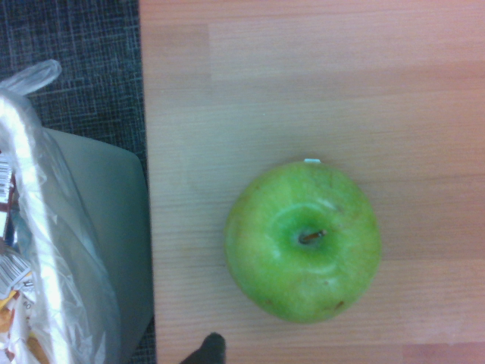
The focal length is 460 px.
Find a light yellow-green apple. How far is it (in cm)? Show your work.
Position in the image: (301, 244)
Edges: (245, 190), (362, 293)
Span in pixels = sqrt((362 - 245)^2 + (293 - 190)^2) = 156 px
Physical span: about 6.4 cm
Distance = focal length * physical span / span in pixels = 460 * 6.4 / 156 = 18.9 cm
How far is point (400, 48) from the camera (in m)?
0.241
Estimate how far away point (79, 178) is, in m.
0.442
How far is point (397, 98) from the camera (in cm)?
24.1
